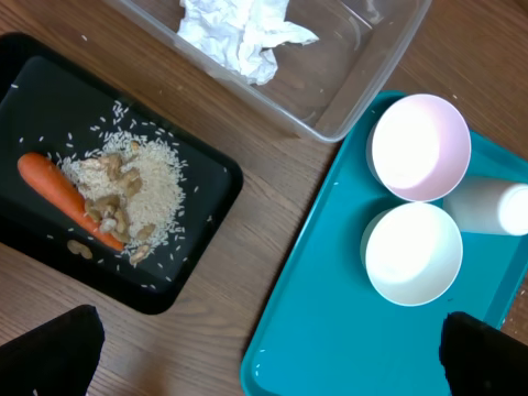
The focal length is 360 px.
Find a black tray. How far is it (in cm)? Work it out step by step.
Position in the image: (33, 98)
Opposite edges: (32, 255), (127, 98)
Size in pixels = √((127 - 32)² + (255 - 98)²) = 184 px
True size ≈ 19.7 cm
Depth = focal length · true size / size in pixels = 360 · 19.7 / 184 = 38.5 cm
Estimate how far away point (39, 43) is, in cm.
36.6
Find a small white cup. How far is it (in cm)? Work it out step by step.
Position in the image: (411, 240)
Opposite edges: (368, 272), (460, 235)
Size in pixels = √((460 - 368)² + (272 - 235)²) = 99 px
True size ≈ 11.6 cm
Depth = focal length · true size / size in pixels = 360 · 11.6 / 99 = 42.2 cm
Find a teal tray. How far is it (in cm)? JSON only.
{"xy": [341, 342], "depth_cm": 45.1}
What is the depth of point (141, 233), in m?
0.392
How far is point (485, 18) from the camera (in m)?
0.452
